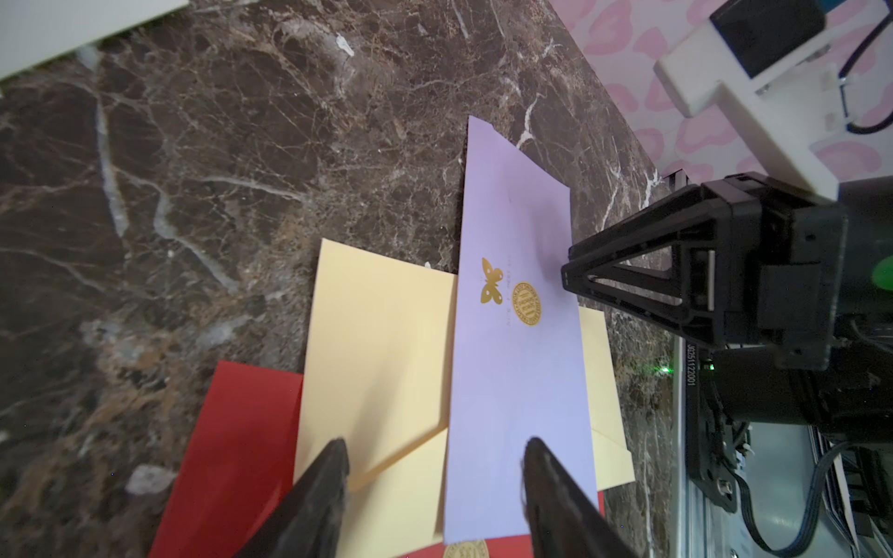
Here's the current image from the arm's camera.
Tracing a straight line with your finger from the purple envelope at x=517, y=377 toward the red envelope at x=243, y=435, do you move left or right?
left
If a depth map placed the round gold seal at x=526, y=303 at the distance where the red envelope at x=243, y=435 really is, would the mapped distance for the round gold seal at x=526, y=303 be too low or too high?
too low
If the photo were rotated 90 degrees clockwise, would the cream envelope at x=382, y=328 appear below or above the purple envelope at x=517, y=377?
above
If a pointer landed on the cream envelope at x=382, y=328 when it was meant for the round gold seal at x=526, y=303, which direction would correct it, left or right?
right
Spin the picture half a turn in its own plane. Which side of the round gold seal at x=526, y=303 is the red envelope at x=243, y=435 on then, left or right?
right
